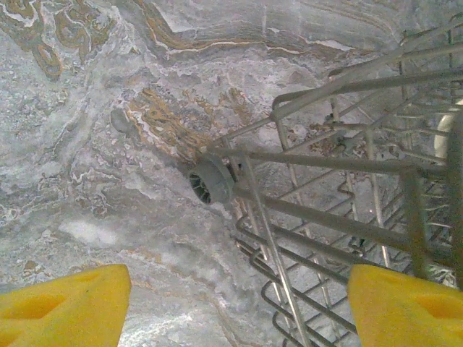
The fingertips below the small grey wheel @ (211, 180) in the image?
yes

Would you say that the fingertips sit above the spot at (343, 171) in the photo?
no

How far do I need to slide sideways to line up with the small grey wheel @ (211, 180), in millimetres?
left: 17 millimetres

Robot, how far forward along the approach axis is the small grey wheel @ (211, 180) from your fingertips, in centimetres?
around 9.0 centimetres

